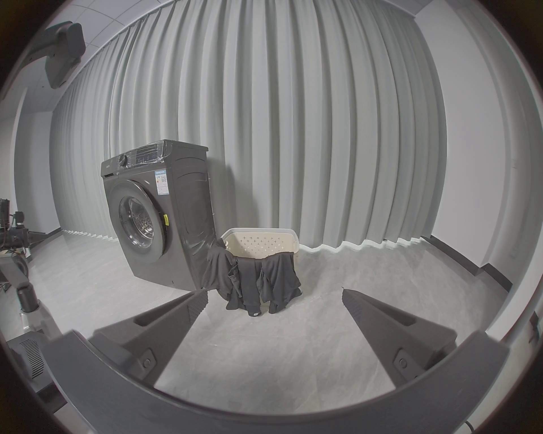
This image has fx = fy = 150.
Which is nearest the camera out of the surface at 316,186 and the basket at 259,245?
the basket at 259,245
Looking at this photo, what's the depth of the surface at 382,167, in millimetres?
~1001 mm
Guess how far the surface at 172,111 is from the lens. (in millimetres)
~902 mm
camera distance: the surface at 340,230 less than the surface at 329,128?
no
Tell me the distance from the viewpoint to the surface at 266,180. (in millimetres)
~1048 mm
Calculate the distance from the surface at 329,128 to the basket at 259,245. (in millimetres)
~955 mm
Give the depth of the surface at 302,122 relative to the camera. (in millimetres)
~944 mm
